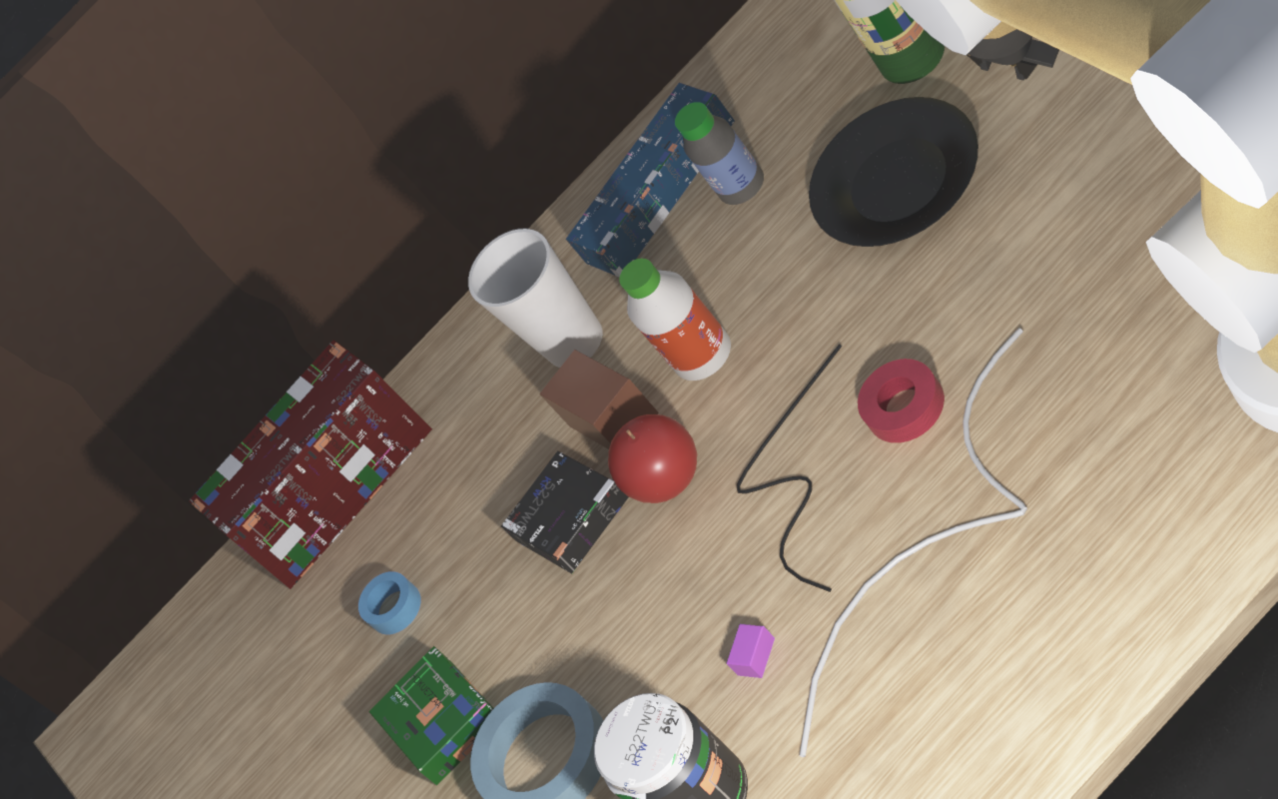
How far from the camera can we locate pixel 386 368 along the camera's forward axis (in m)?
2.626

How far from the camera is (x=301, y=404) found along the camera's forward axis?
2238mm

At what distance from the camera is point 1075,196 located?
209.5 centimetres

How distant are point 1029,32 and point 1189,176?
14.37 inches

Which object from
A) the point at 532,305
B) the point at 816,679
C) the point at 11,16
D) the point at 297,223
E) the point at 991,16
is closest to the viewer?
the point at 991,16

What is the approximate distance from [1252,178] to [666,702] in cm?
61.4

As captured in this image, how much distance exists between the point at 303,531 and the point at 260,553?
0.139 ft

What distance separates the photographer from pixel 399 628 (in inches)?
85.90

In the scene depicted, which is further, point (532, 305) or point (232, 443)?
point (232, 443)

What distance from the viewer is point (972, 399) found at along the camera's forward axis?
2.032m

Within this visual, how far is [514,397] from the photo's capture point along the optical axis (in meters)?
2.265

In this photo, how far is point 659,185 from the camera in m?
2.275

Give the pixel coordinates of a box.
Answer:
(433, 715)

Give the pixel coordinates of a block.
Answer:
[594,399]

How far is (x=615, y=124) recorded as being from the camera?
265.0 centimetres

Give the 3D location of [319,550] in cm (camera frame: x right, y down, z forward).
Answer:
(-27.3, 12.9, 226.8)

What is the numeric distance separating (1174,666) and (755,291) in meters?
0.534

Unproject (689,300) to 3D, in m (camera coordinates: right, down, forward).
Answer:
(0.040, -0.079, 2.124)

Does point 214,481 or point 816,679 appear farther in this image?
point 214,481
